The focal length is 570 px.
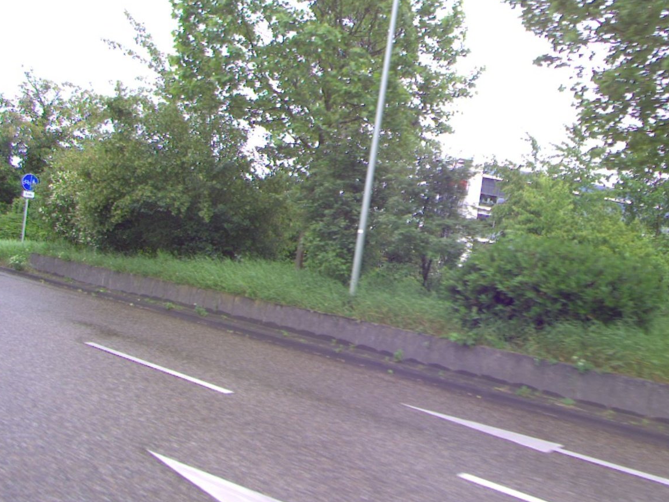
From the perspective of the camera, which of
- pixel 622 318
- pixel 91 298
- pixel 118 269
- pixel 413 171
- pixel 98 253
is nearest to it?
pixel 622 318

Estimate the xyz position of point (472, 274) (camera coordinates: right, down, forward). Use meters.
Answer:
(2.47, 0.40, 10.06)

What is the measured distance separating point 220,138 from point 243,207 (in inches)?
77.3

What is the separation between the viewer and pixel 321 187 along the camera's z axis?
467 inches

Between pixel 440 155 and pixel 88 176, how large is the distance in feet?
32.5

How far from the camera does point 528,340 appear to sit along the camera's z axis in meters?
8.74

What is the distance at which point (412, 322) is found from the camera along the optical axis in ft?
32.0

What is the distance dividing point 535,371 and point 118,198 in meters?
12.0

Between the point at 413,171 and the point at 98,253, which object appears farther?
the point at 98,253

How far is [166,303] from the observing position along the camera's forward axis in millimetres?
13627

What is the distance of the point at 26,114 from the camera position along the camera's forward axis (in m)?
34.1

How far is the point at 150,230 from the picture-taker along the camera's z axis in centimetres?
1641

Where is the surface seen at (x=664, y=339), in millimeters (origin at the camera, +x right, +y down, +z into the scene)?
(4656, 1202, 7472)

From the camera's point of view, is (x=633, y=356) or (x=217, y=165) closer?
(x=633, y=356)

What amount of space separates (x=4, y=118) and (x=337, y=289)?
93.3 ft

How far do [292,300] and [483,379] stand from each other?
448 cm

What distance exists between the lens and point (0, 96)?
107 feet

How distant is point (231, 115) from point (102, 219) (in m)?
4.52

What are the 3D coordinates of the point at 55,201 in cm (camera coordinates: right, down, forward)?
(-819, -140, 1867)

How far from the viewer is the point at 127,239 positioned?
55.7 feet

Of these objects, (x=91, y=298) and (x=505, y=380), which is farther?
(x=91, y=298)

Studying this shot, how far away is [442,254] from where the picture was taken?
10.7 metres

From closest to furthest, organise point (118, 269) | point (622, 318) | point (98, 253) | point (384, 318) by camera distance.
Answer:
point (622, 318) < point (384, 318) < point (118, 269) < point (98, 253)
